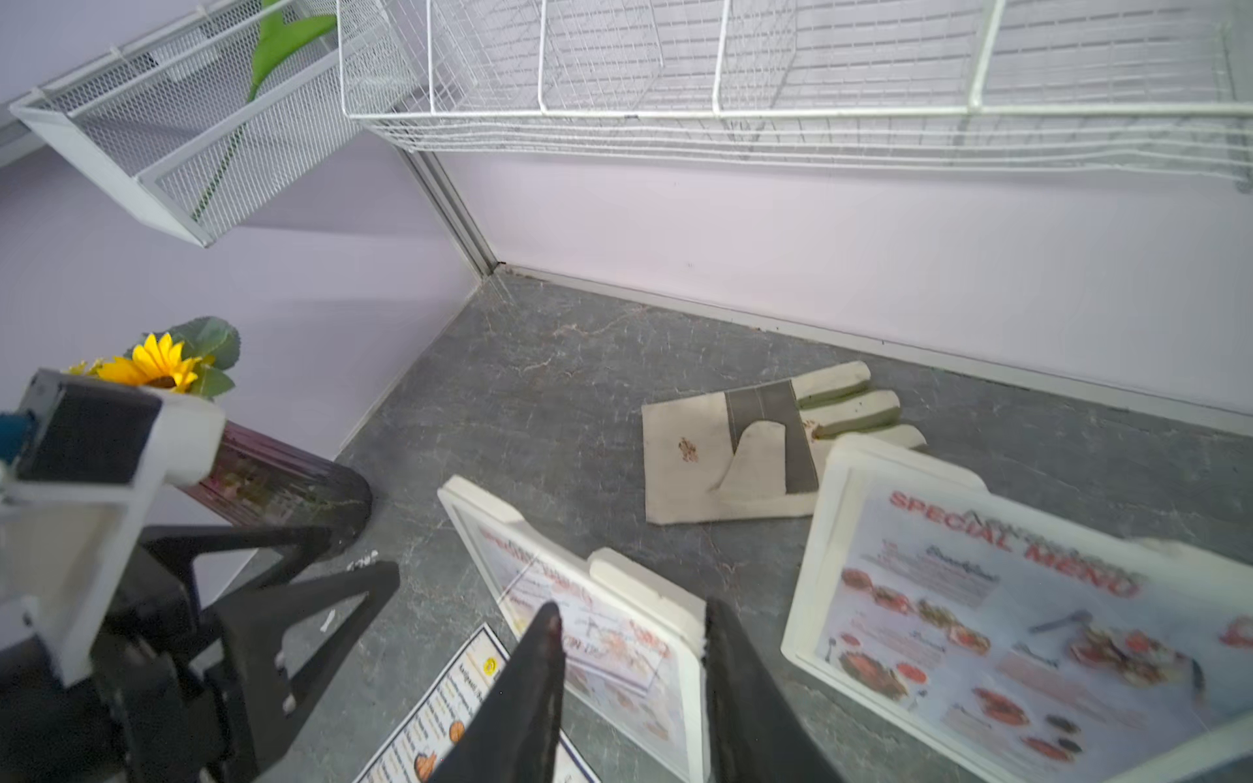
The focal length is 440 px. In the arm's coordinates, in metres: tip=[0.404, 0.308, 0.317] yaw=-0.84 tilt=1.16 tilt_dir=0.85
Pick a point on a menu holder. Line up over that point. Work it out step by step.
Menu holder: at (633, 621)
Where the gripper would land: (739, 726)
Gap right in the image ≈ -0.026 m
Gap up in the image ≈ 0.025 m
Image right, in the arm's axes = (cos(yaw), sin(yaw)) = (cos(-0.84), sin(-0.84)) = (0.667, -0.745)
Image up, in the arm's axes = (-sin(yaw), cos(yaw)) = (0.745, 0.667)
Move = gap right × image right + gap up × image up = -0.026 × (0.667, -0.745) + 0.025 × (0.745, 0.667) = (0.001, 0.036) m
New position = tip + move = (0.404, 0.308) + (0.001, 0.036) = (0.405, 0.344) m
Distance to move = √(0.001² + 0.036²) = 0.036 m
Lined up before the move (within 0.02 m)? 0.036 ≥ 0.02, so no
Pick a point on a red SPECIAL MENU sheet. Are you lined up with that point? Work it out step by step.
Red SPECIAL MENU sheet: at (1054, 661)
Where the gripper would land: (739, 726)
Gap right in the image ≈ 0.151 m
Gap up in the image ≈ 0.015 m
Image right, in the arm's axes = (cos(yaw), sin(yaw)) = (cos(-0.84), sin(-0.84)) = (0.667, -0.745)
Image up, in the arm's axes = (-sin(yaw), cos(yaw)) = (0.745, 0.667)
Move = gap right × image right + gap up × image up = 0.151 × (0.667, -0.745) + 0.015 × (0.745, 0.667) = (0.112, -0.102) m
New position = tip + move = (0.404, 0.308) + (0.112, -0.102) = (0.516, 0.206) m
Distance to move = √(0.112² + (-0.102)²) = 0.151 m
Lined up (within 0.02 m)? 0.151 ≥ 0.02, so no
